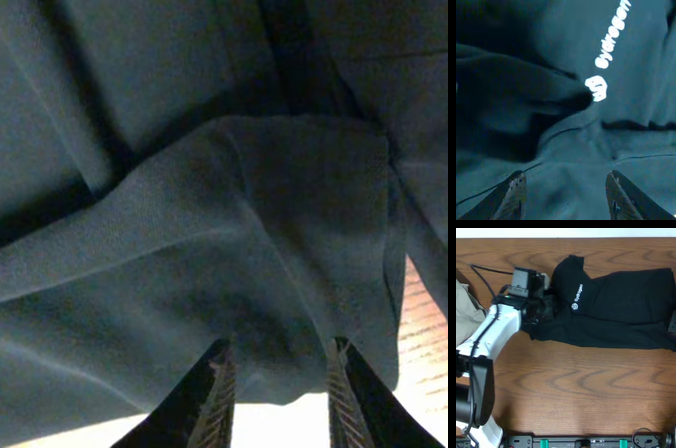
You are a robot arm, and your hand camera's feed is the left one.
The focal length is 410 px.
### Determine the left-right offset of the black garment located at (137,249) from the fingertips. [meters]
0.048 left

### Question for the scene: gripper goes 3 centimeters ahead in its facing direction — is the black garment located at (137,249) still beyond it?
yes

